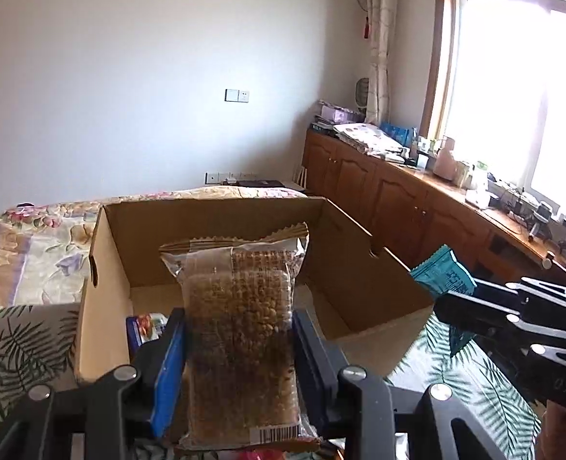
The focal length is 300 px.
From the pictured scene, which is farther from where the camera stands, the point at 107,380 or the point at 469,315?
the point at 469,315

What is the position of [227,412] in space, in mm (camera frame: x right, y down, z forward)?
(-18, 64, 89)

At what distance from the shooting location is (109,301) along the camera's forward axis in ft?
0.79

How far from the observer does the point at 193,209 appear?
34.7cm

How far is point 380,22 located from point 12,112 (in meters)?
2.46

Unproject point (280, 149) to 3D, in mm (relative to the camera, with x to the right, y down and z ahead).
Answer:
(-8, -606, 2200)

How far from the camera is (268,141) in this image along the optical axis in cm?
211.8

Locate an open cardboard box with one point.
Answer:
(107,266)

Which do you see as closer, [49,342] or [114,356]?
[114,356]

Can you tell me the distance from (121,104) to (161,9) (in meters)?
0.66

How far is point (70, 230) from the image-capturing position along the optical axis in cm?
84.7

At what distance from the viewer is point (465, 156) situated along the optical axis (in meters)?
1.46

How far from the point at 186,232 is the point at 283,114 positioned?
1.91 meters

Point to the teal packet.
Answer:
(442,276)

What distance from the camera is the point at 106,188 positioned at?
1722mm

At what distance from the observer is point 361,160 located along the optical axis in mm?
1744

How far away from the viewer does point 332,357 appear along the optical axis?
0.09m

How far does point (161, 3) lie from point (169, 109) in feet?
2.37

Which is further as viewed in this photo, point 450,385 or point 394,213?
point 394,213
